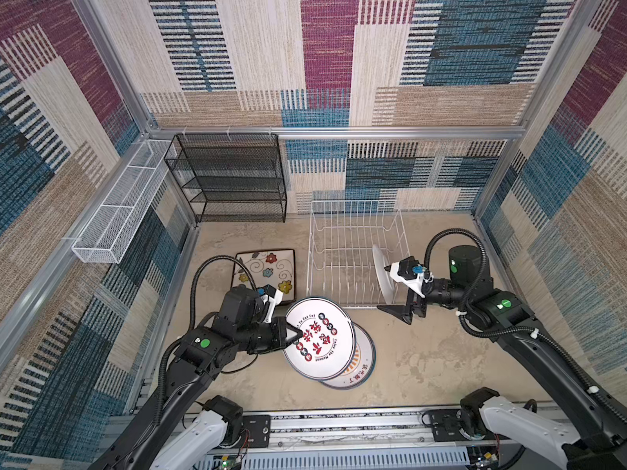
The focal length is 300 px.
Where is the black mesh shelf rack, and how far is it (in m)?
(225, 178), 1.117 m
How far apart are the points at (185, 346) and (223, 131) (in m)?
0.681
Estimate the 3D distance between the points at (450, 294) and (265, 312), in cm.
37.6
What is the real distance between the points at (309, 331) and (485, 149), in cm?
87.2
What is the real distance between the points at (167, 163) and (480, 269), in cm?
86.4
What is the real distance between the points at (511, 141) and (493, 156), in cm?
7.7
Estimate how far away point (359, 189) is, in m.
1.175
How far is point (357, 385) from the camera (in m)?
0.797
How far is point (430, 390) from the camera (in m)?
0.812
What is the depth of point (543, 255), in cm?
90.6
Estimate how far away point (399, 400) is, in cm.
79.4
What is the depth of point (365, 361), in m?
0.841
